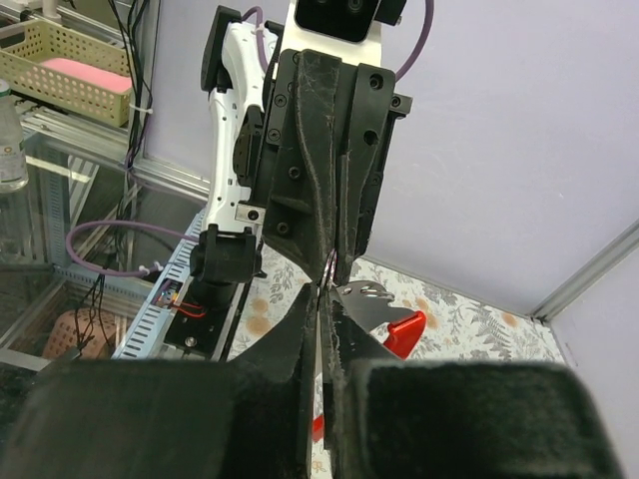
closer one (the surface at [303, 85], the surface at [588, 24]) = The surface at [303, 85].
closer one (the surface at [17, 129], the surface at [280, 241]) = The surface at [280, 241].
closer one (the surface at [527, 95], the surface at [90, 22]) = The surface at [527, 95].
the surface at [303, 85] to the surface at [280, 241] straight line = 78 millimeters.
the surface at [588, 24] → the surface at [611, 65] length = 83 millimeters.
